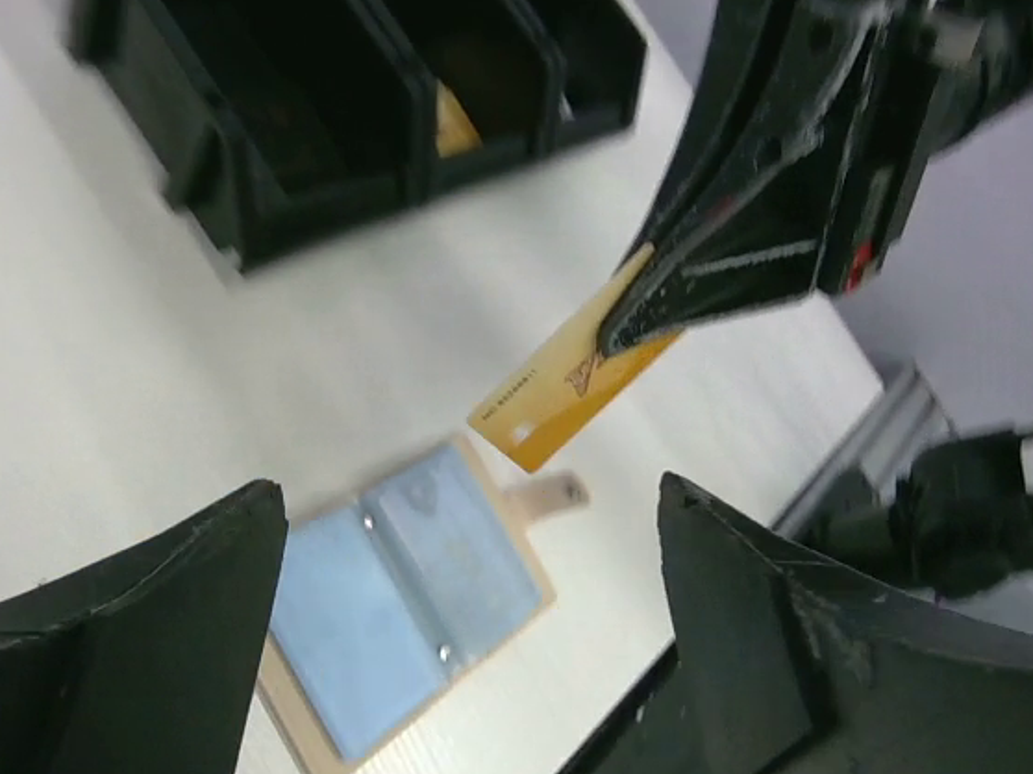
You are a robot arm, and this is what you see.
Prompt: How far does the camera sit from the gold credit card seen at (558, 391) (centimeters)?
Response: about 26.2 cm

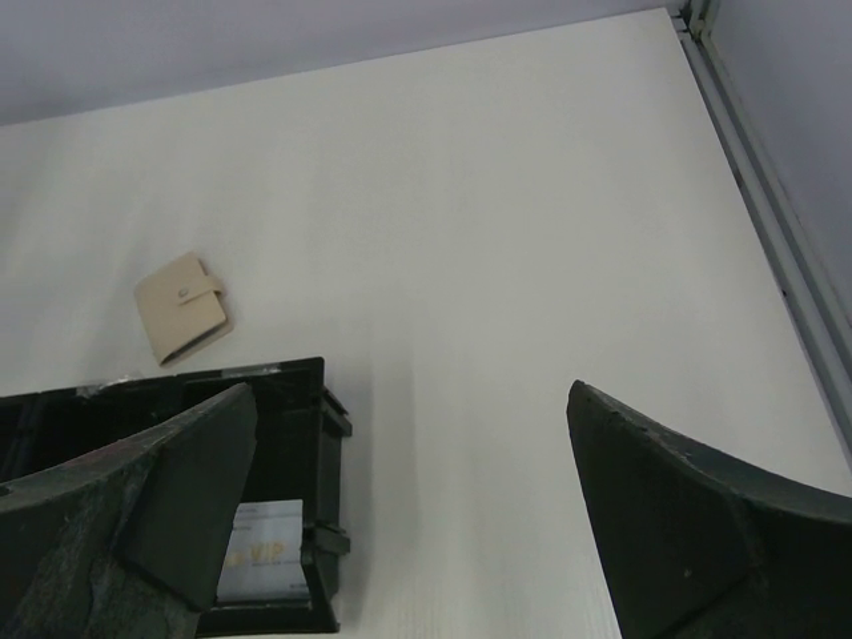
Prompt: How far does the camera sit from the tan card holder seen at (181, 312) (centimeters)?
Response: about 50.7 cm

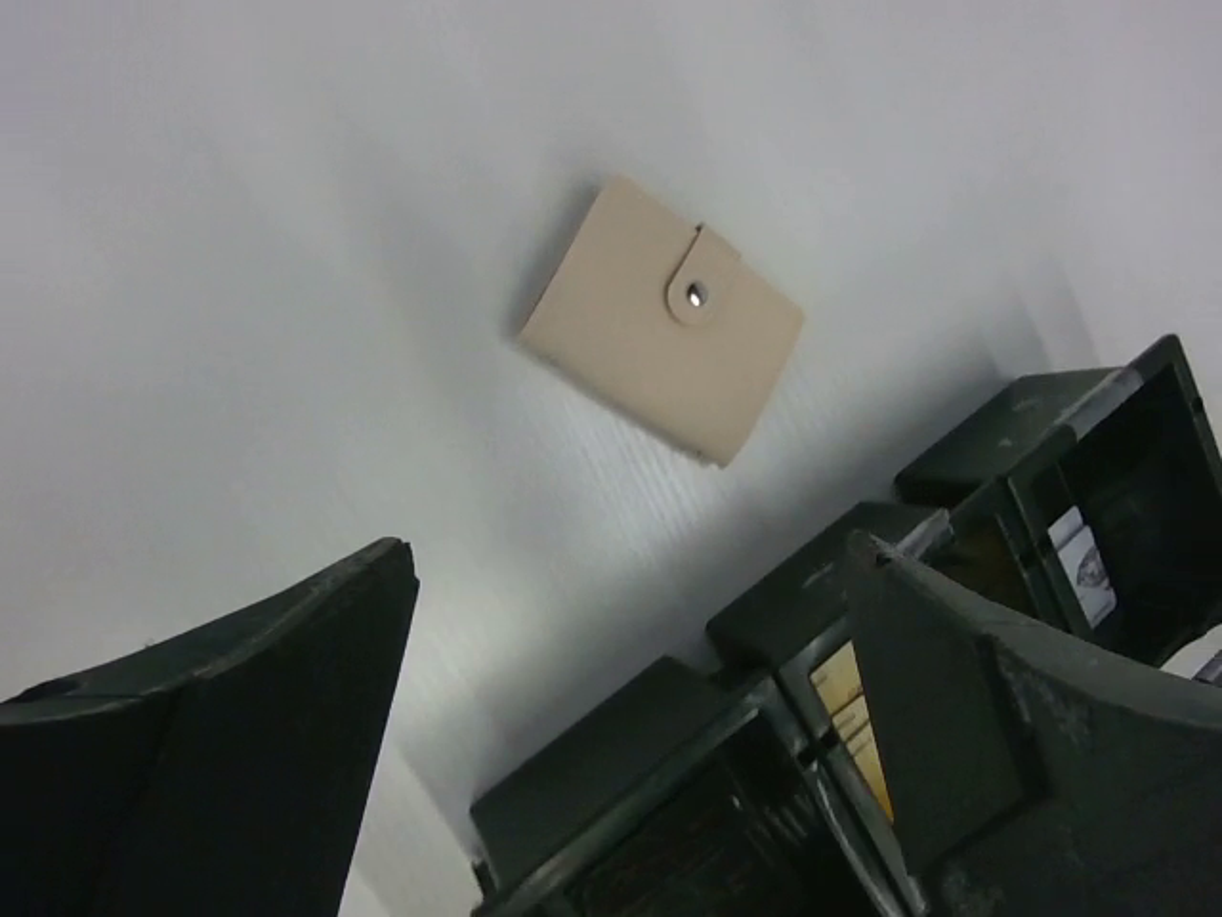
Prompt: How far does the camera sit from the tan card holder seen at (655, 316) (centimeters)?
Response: about 29.7 cm

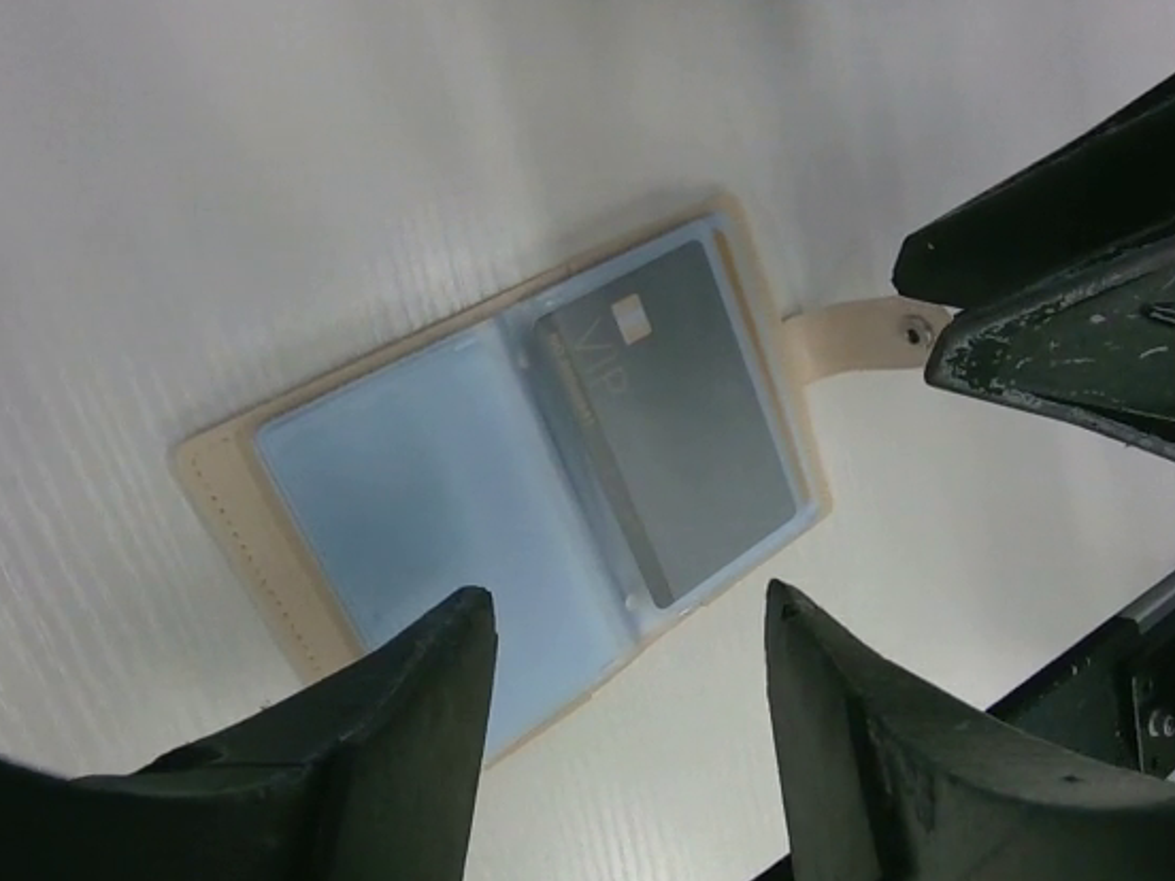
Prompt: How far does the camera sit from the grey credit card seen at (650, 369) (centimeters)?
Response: about 22.0 cm

